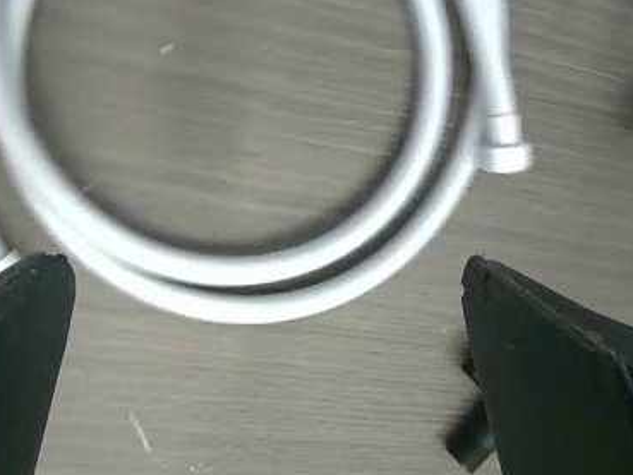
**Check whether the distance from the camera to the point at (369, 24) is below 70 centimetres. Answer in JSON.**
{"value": true}

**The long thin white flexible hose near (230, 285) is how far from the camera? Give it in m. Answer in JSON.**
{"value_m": 0.314}

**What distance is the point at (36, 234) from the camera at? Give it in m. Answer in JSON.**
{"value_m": 0.297}

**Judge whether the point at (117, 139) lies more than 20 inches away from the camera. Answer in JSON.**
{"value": false}

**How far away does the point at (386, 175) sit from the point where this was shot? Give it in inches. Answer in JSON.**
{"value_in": 13.6}

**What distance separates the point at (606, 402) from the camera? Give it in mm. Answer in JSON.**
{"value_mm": 91}

